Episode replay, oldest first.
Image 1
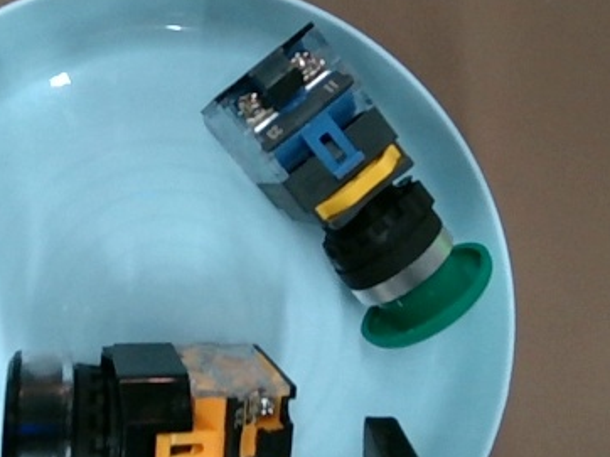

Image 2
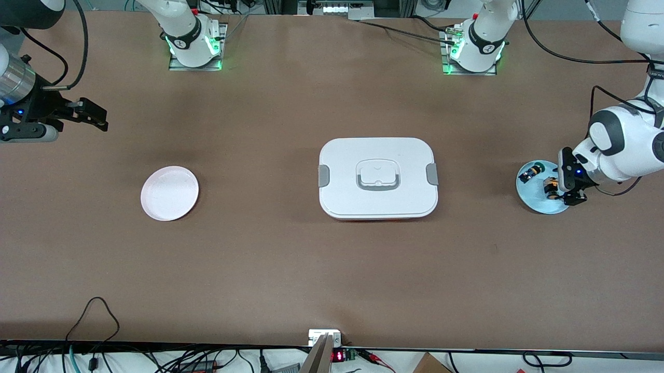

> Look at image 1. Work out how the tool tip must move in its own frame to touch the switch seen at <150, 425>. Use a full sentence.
The TCP reaches the switch seen at <150, 425> after a tool-frame translation of 0.5 centimeters to the left, 0.9 centimeters up and 1.4 centimeters back.
